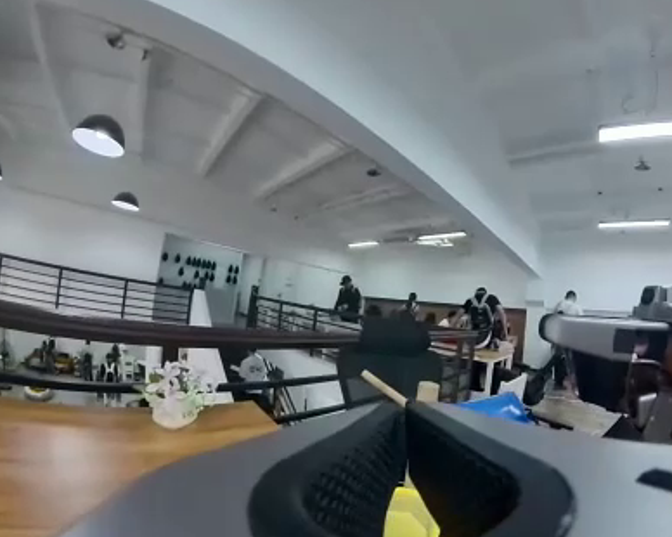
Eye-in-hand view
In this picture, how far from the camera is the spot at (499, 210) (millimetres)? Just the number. 2762
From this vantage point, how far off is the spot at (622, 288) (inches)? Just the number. 117.1
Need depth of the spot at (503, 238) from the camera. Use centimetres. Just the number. 278.3
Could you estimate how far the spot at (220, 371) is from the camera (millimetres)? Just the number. 3521
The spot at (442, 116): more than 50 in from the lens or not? yes
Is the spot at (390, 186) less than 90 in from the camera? no
